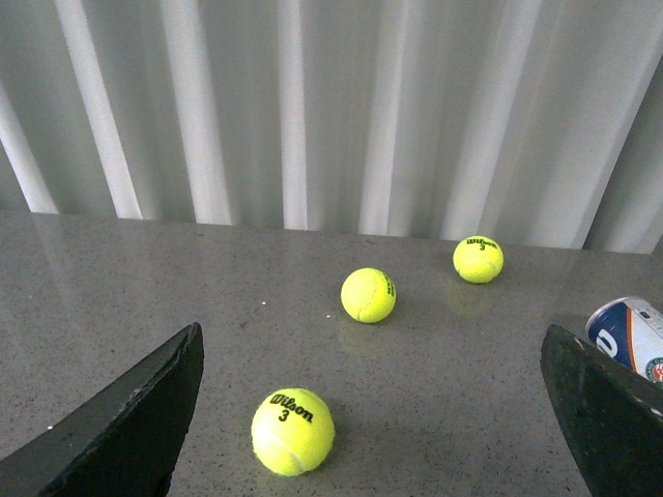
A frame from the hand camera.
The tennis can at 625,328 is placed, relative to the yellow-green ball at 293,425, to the right in this shot.
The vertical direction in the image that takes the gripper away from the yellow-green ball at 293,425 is up.
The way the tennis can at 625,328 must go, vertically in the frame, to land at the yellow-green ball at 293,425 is down.
